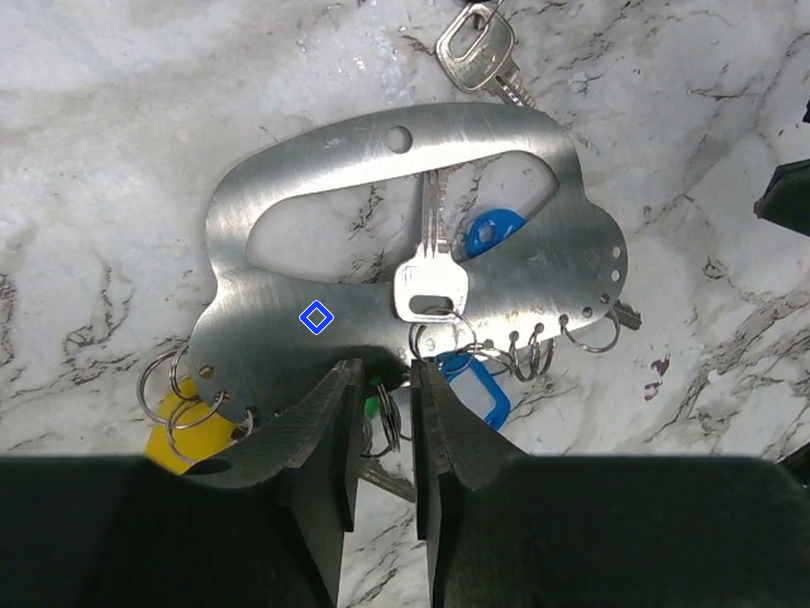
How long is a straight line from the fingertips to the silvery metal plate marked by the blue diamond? 3 cm
